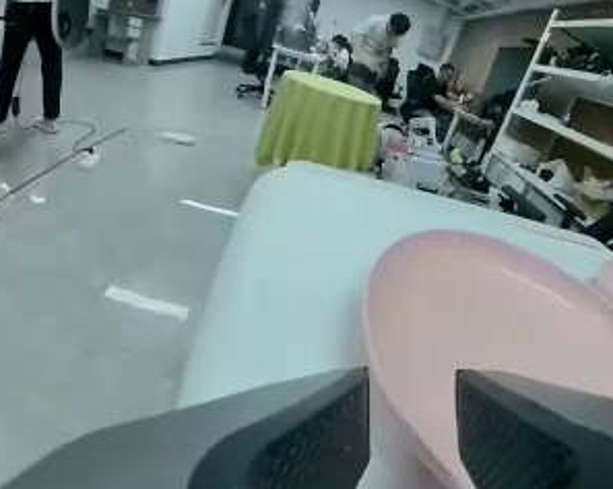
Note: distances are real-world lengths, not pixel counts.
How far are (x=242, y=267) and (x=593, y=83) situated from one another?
7.632ft

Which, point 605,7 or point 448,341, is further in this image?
point 605,7

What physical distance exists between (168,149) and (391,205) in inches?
91.39

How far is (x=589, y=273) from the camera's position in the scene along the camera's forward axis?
324mm

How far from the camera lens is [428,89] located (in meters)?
3.565

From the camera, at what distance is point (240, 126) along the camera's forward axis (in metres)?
3.039

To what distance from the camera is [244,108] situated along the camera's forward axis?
3586 millimetres

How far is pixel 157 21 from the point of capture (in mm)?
4158

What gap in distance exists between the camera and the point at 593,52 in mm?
1405

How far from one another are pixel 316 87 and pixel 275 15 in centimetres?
491.1

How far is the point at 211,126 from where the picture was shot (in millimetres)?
2856

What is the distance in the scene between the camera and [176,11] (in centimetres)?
429.1

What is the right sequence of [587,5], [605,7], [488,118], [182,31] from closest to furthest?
[605,7] → [587,5] → [488,118] → [182,31]

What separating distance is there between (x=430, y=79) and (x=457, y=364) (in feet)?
14.185

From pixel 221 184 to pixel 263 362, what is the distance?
2005mm

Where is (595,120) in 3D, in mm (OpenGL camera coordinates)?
(2416, 1070, -1776)

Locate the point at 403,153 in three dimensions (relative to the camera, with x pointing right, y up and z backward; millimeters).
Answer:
(704, 688, -2207)

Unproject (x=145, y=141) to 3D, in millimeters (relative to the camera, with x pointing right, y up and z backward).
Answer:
(-1235, 726, -2316)

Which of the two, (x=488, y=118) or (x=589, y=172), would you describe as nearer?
(x=589, y=172)

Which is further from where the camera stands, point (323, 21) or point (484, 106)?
point (323, 21)

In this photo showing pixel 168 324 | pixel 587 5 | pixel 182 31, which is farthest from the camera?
pixel 182 31

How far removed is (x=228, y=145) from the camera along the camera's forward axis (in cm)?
259.5

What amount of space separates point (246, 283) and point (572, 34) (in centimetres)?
309.0
